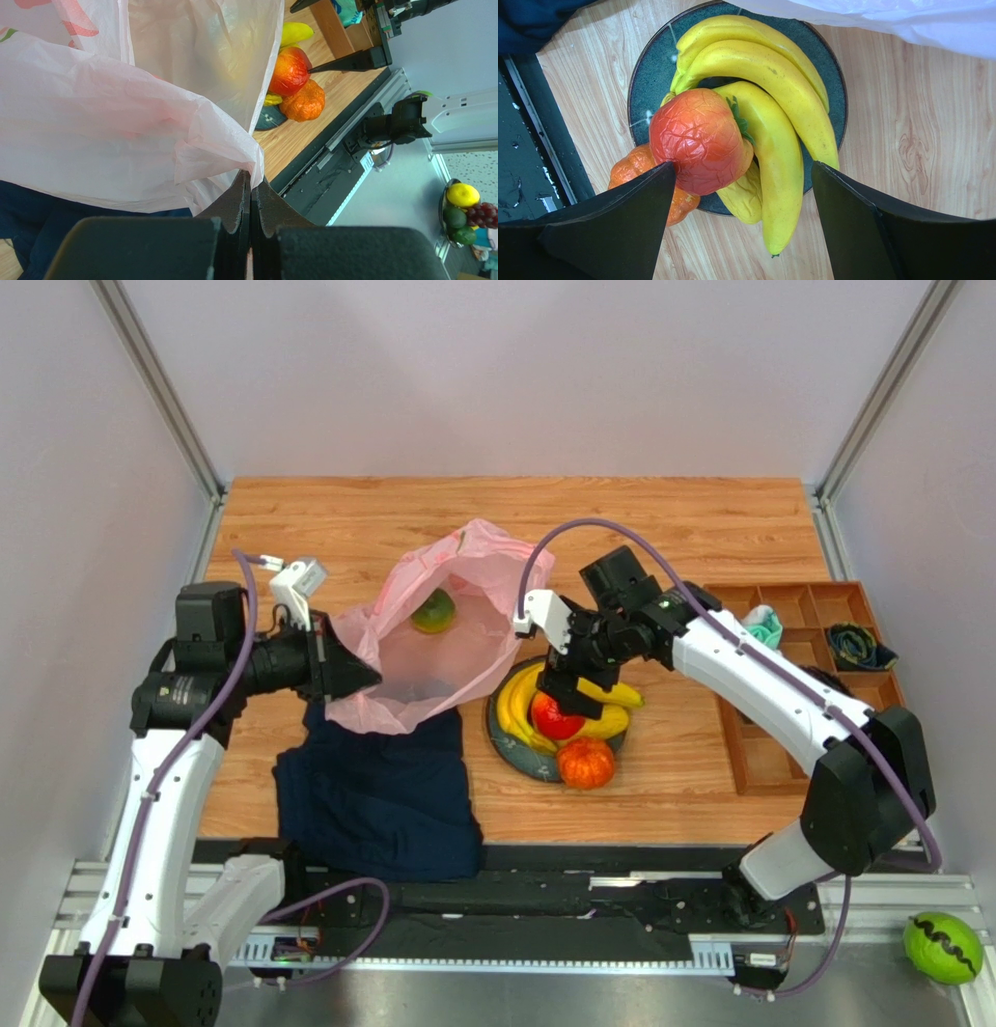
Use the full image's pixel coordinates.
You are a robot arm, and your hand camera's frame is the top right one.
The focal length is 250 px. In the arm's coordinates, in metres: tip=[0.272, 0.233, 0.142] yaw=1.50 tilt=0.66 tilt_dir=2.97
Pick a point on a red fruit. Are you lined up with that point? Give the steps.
Red fruit: pixel (699, 140)
Spot straight below the gripper: (741, 162)
Offset right in the picture ≈ -0.024 m
Offset up in the picture ≈ 0.018 m
Picture right, in the arm's axes = (cos(yaw), sin(yaw)) = (cos(1.50), sin(1.50)) = (0.071, 0.997)
Picture up, in the arm's axes = (-sin(yaw), cos(yaw)) = (-0.997, 0.071)
Move = offset right * picture right + offset up * picture up = -0.024 * (0.071, 0.997) + 0.018 * (-0.997, 0.071) = (-0.020, -0.023) m
Target = tip + move = (0.272, 0.233) + (-0.020, -0.023) = (0.252, 0.210) m
Length of the move = sqrt((-0.020)^2 + (-0.023)^2) = 0.030 m
Lined up (within 0.02 m)? 0.030 >= 0.02, so no
